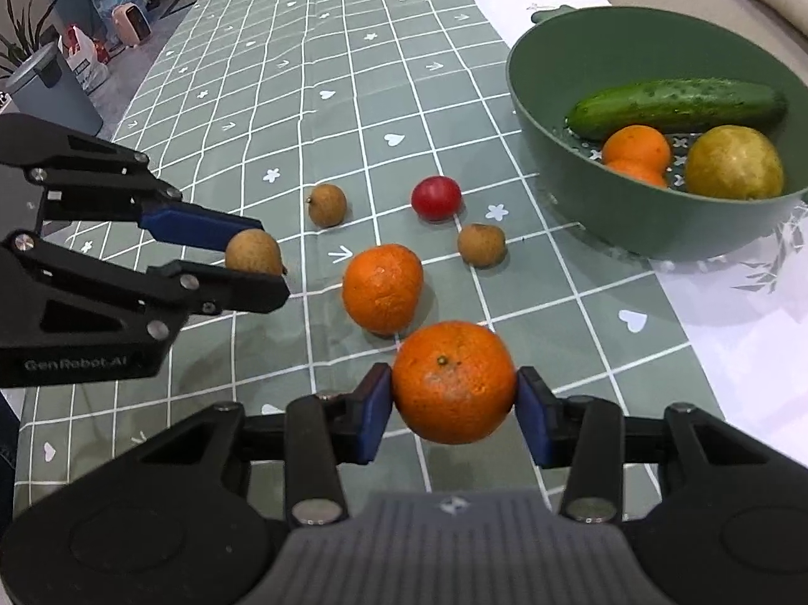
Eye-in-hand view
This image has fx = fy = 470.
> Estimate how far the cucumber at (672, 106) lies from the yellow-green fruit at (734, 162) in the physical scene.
6.5 cm
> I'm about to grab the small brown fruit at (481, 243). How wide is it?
2.6 cm
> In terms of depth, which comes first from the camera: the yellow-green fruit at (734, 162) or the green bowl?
the yellow-green fruit
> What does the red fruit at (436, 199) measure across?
3.0 cm
